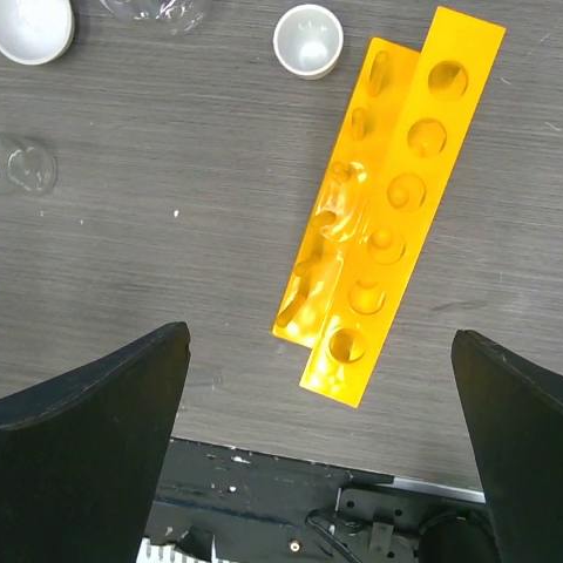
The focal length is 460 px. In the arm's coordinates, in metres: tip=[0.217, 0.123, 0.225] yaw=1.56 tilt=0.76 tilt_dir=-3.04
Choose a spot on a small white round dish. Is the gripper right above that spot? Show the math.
Small white round dish: pixel (32, 32)
Going straight down, the gripper lands at: (343, 287)
Gap right in the image ≈ -0.240 m
Gap up in the image ≈ 0.177 m
Image right, in the arm's axes = (cos(yaw), sin(yaw)) = (cos(1.56), sin(1.56)) = (0.011, 1.000)
Image up, in the arm's axes = (-sin(yaw), cos(yaw)) = (-1.000, 0.011)
Move = gap right × image right + gap up × image up = -0.240 × (0.011, 1.000) + 0.177 × (-1.000, 0.011) = (-0.180, -0.238) m
New position = tip + move = (0.217, 0.123) + (-0.180, -0.238) = (0.037, -0.115) m
Distance to move = √((-0.180)² + (-0.238)²) = 0.298 m
Lined up (within 0.02 m)? 0.298 ≥ 0.02, so no
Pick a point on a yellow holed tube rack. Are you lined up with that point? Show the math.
Yellow holed tube rack: pixel (461, 46)
Going straight down, the gripper lands at: (343, 287)
Gap right in the image ≈ 0.061 m
Gap up in the image ≈ 0.132 m
Image right, in the arm's axes = (cos(yaw), sin(yaw)) = (cos(1.56), sin(1.56)) = (0.011, 1.000)
Image up, in the arm's axes = (-sin(yaw), cos(yaw)) = (-1.000, 0.011)
Move = gap right × image right + gap up × image up = 0.061 × (0.011, 1.000) + 0.132 × (-1.000, 0.011) = (-0.131, 0.062) m
New position = tip + move = (0.217, 0.123) + (-0.131, 0.062) = (0.086, 0.185) m
Distance to move = √((-0.131)² + 0.062²) = 0.145 m
Lined up (within 0.02 m)? 0.145 ≥ 0.02, so no
